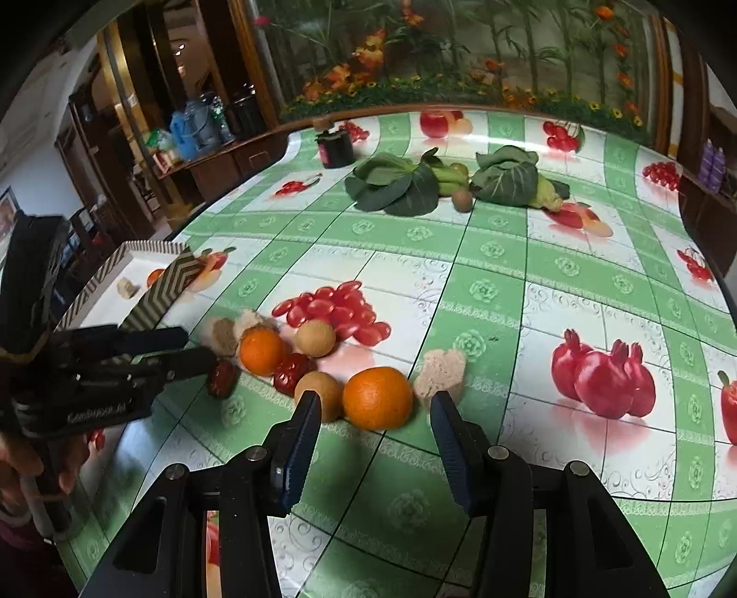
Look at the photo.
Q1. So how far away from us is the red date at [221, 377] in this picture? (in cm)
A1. ~16.9cm

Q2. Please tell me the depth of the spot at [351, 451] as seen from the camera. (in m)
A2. ~0.139m

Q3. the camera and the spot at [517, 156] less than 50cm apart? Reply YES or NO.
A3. YES

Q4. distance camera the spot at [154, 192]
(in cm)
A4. ~161.6cm

